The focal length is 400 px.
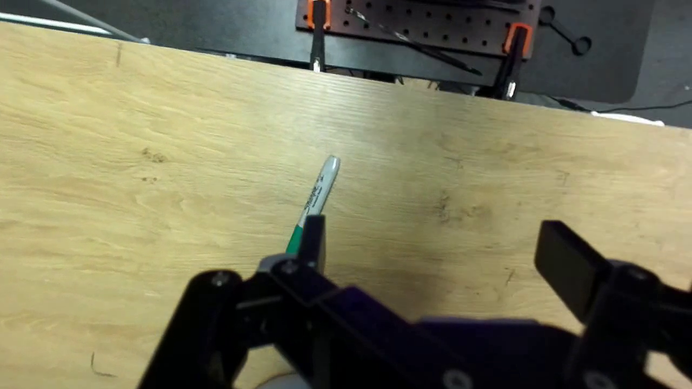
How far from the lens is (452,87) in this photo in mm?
529

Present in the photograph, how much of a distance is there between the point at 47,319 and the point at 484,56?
0.625 meters

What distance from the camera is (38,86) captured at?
1.437 ft

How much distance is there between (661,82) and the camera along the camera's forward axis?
1.806 ft

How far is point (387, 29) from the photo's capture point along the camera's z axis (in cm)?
49.8

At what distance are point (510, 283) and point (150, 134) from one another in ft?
1.487

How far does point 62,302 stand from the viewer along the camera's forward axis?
0.468 meters

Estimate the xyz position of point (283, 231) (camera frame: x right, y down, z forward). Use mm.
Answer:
(-78, 43, 463)

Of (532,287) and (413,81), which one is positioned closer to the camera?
(532,287)

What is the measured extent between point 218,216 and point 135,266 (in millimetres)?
114

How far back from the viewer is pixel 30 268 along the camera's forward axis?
46.3 cm

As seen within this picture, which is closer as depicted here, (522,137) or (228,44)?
(522,137)

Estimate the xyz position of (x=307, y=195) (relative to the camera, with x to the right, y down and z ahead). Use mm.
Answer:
(-49, 0, 458)

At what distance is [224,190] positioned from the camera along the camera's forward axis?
0.456 metres

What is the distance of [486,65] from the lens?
51.4 centimetres

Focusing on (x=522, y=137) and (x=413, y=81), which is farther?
(x=413, y=81)

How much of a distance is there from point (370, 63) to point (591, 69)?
0.287 metres

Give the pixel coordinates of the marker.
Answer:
(320, 189)
